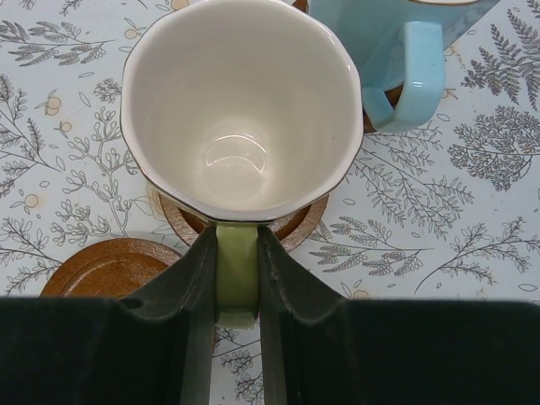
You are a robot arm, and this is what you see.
Query: Would the centre of the photo get closer to the light blue cup if the light blue cup were nudged slightly rightward?
Result: No.
Query: To get the light blue cup more centred, should the arm rotate the camera a bit right?
Result: Yes.
Query: If the screen darkens row by row starting at the bottom, which of the light blue cup or the yellow-green mug goes dark first?
Result: The yellow-green mug.
